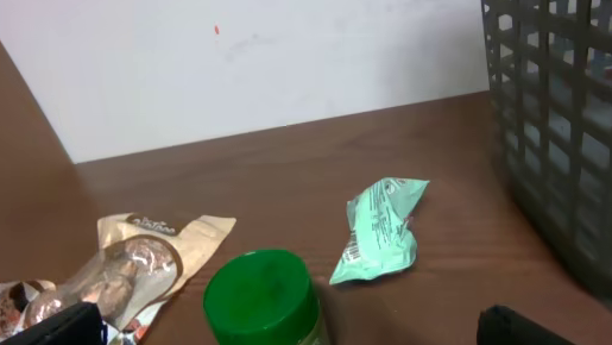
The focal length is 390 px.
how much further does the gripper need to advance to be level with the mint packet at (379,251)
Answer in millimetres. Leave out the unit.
171
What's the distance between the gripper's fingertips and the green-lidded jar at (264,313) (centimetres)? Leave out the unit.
12.3
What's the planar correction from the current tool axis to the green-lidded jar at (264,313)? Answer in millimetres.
left by 13, down by 83
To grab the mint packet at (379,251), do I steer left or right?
right
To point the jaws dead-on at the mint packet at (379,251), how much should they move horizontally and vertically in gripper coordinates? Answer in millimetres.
right by 69, down by 99
